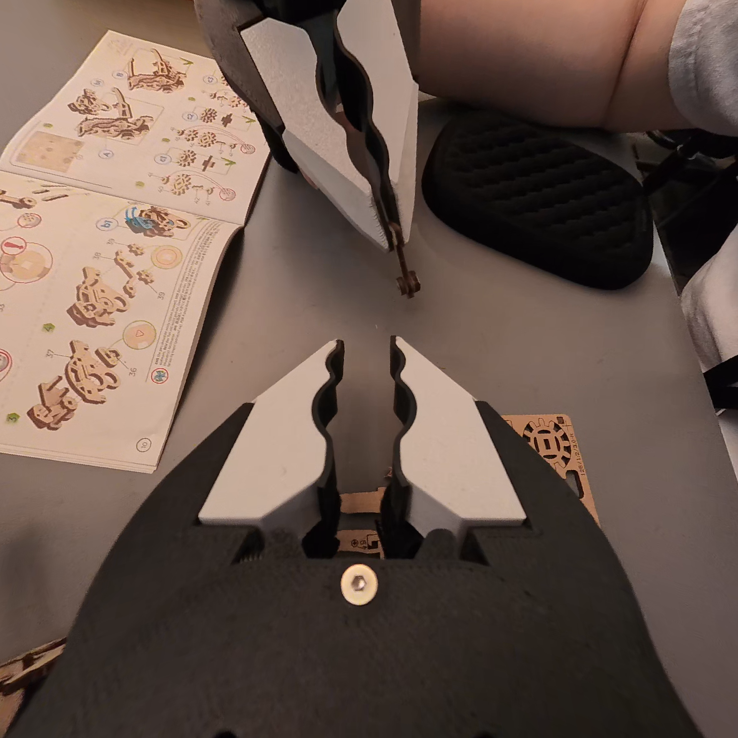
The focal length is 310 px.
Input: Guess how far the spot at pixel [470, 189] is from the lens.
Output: 218 mm.
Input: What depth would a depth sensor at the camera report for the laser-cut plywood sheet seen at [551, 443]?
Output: 180 mm.
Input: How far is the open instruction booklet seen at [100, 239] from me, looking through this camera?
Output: 163 mm.
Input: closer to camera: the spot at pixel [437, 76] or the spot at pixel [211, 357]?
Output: The spot at pixel [211, 357].
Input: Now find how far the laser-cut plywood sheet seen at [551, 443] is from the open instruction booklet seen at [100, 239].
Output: 272 mm.
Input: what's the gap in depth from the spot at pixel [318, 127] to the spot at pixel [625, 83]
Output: 123 mm.
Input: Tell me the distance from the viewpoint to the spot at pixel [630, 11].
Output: 230 mm.
